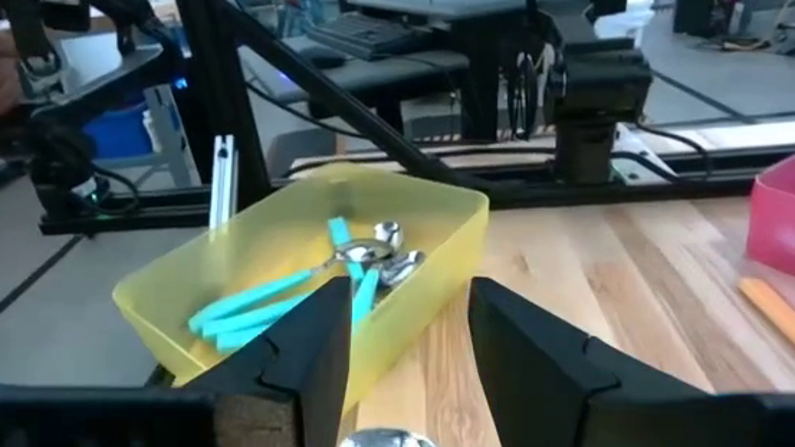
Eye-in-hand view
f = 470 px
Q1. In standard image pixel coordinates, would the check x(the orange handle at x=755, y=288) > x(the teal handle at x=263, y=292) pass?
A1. yes

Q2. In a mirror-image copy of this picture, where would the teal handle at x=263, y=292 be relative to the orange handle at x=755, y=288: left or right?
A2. right

